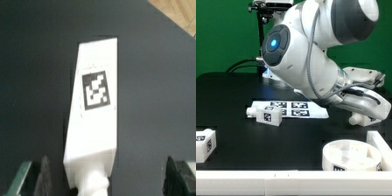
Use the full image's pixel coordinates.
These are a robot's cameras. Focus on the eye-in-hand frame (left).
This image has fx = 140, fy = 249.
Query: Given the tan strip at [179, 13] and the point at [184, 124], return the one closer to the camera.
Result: point at [184, 124]
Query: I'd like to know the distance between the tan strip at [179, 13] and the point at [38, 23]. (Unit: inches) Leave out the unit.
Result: 64.0
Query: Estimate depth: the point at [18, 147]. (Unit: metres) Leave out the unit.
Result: 0.126
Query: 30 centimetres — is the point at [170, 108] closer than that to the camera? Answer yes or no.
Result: yes
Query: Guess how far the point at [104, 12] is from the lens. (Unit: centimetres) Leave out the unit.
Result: 20.0
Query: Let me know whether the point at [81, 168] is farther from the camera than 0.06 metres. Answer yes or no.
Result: yes
